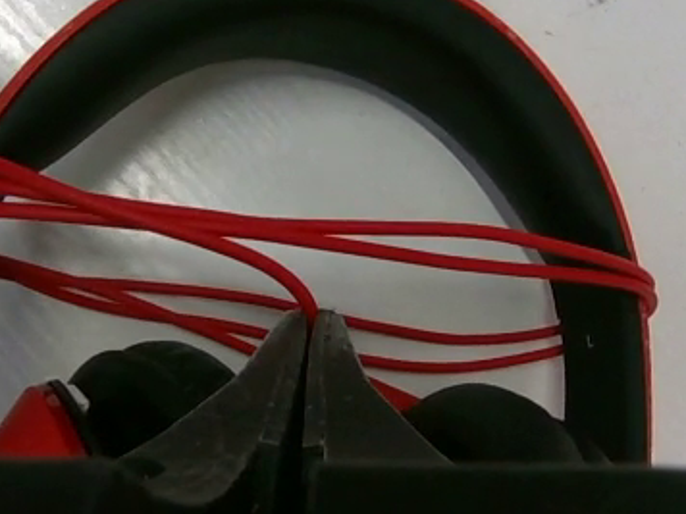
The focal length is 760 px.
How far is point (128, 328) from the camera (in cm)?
19.9
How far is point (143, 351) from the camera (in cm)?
16.7
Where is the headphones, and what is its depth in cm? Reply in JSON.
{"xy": [347, 10], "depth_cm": 19.2}
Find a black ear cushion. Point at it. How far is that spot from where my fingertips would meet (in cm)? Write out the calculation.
Where the fingertips would meet: pixel (310, 332), depth ≈ 14.9 cm
Black ear cushion: pixel (141, 385), depth ≈ 15.3 cm
Forward = object depth − fingertip depth = 15.3 − 14.9 = 0.4 cm
Right of the fingertips ≈ -3.5 cm
Down from the fingertips ≈ 1.2 cm
Straight-line distance = √(forward² + right² + down²) = √(0.4² + (-3.5)² + 1.2²) = 3.7 cm
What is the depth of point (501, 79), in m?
0.203
